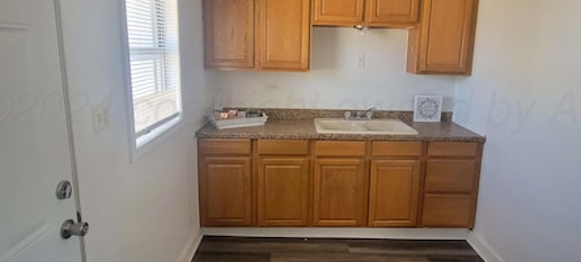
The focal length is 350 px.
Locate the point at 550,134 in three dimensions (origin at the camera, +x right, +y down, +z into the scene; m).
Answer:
(1.55, 0.02, 1.98)

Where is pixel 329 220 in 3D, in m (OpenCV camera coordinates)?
(0.34, 0.75, 2.96)

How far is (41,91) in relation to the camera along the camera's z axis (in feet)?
3.49

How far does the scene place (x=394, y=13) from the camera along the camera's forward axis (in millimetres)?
2839

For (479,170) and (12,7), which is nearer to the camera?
(12,7)

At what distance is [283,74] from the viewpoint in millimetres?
3280

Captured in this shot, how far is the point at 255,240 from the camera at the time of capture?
301cm

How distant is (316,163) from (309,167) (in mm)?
63

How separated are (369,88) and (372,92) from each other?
0.15 ft

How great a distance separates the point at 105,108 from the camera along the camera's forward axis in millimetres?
1474

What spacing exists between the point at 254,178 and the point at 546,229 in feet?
6.66

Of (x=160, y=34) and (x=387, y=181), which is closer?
(x=160, y=34)

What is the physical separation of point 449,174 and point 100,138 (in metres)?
2.53

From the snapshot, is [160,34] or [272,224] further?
[272,224]

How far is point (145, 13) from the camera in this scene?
1.90 meters

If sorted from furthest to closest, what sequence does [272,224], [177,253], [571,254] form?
[272,224]
[177,253]
[571,254]

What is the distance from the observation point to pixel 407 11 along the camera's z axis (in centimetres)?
283

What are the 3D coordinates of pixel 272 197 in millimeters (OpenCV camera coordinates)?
(-138, 544, 2927)

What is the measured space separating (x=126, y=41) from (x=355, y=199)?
6.85 ft

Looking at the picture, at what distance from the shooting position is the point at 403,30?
3.20 meters

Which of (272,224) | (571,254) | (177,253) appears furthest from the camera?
(272,224)

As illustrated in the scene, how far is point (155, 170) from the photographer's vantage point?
2.05 meters

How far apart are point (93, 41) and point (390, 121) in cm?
263
